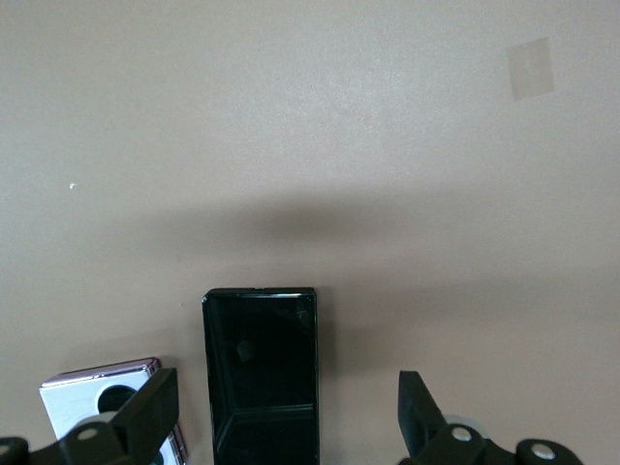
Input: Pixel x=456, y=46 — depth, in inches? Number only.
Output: 8.2
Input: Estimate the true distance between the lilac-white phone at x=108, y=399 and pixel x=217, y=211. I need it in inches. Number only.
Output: 5.5
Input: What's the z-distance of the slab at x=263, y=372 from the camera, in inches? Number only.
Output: 9.3
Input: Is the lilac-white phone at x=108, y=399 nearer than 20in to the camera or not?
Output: yes
